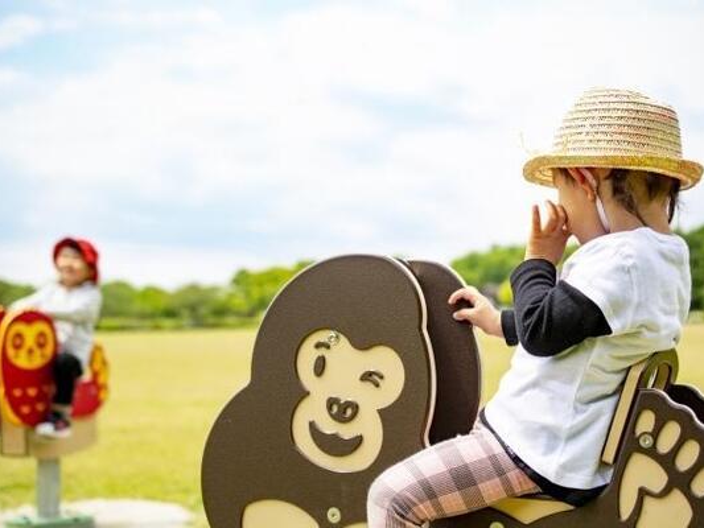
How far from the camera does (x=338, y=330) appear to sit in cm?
218

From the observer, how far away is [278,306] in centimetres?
226

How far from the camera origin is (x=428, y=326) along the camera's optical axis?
85.2 inches

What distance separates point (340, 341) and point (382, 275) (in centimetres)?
17

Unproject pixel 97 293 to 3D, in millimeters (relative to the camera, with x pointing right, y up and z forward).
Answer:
(-1290, -151, 5043)

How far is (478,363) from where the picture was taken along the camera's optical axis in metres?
2.12

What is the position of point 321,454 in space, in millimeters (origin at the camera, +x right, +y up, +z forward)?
(-67, -418, 2185)

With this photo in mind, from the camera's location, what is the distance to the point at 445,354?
2.15 metres

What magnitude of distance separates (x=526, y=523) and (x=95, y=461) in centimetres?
494

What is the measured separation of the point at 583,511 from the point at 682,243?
533 mm

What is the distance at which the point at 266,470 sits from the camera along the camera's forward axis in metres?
2.25

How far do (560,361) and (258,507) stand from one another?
820 millimetres

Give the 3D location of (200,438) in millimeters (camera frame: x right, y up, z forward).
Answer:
(-1111, -1281, 7294)

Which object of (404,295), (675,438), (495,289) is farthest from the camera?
(495,289)

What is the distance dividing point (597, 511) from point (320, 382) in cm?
66

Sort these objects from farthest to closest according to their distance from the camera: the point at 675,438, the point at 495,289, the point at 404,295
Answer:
the point at 495,289, the point at 404,295, the point at 675,438

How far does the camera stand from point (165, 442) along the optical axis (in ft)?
23.2

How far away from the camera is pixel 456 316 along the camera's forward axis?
2.10 metres

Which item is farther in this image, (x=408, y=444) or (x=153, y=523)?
(x=153, y=523)

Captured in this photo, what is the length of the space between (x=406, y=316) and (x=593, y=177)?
0.49 meters

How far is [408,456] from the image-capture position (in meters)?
2.08

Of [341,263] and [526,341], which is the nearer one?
[526,341]

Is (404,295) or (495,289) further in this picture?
(495,289)
